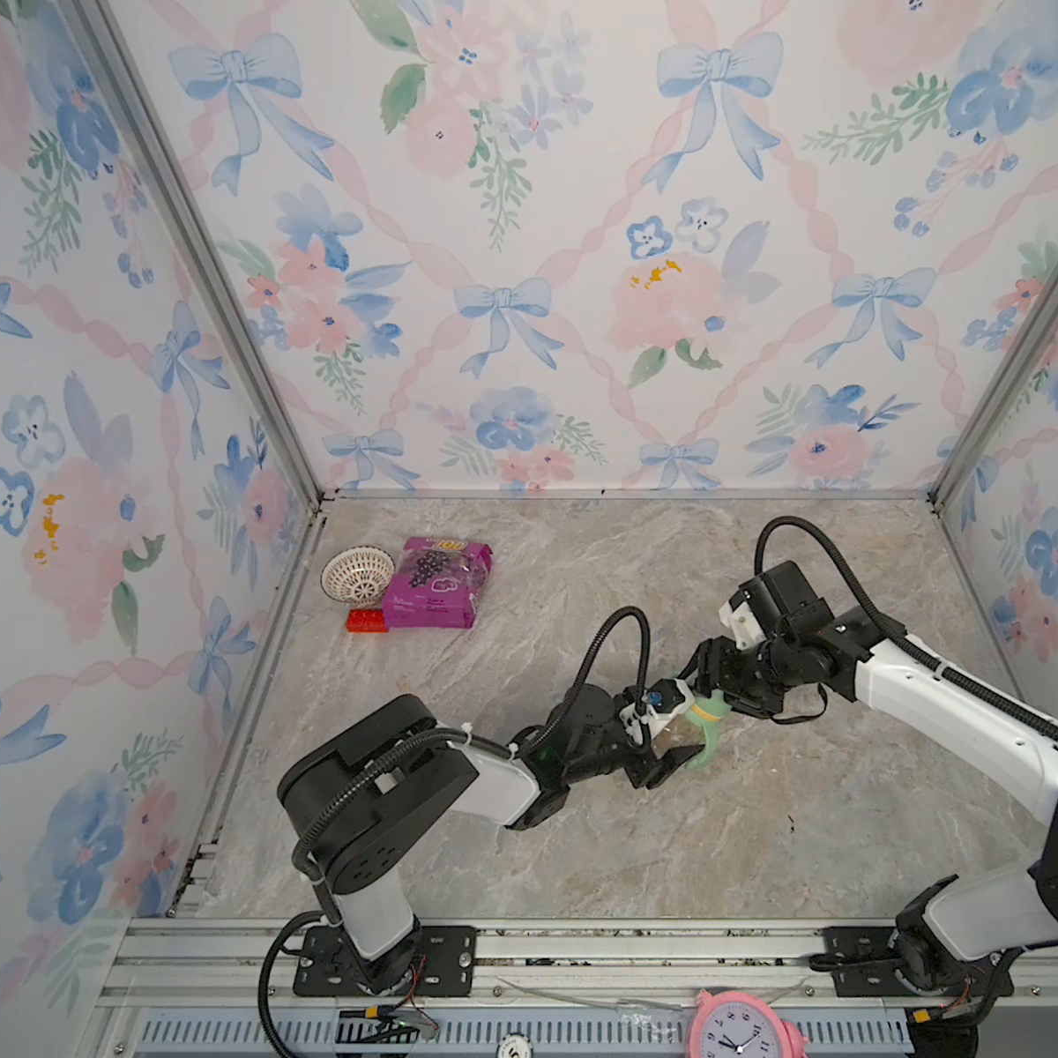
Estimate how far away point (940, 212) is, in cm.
88.5
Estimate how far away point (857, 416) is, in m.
1.15
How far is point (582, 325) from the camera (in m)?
1.02
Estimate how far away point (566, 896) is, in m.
0.81
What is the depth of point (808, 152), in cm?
83.6
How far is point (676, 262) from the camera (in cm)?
94.6
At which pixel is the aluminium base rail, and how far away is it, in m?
(541, 987), 0.747 m
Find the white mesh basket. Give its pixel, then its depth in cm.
(359, 573), 109.6 cm
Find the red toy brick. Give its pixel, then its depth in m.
(358, 619), 1.042 m
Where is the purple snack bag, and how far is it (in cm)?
(435, 581), 102.3 cm
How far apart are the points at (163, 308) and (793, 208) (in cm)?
84.8
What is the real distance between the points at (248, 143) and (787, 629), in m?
0.87
